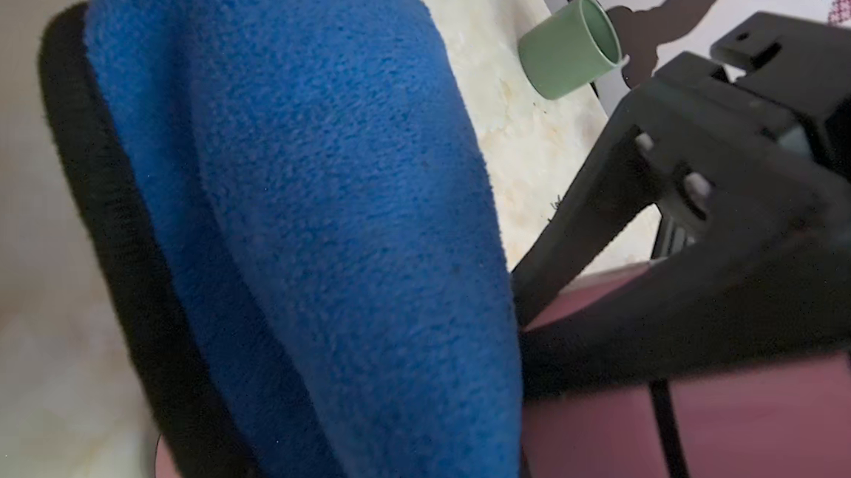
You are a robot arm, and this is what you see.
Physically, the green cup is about 108 mm in length.
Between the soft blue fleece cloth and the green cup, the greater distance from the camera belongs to the green cup.
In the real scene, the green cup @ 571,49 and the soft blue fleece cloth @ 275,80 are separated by 451 mm, point to point.
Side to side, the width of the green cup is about 75 mm.
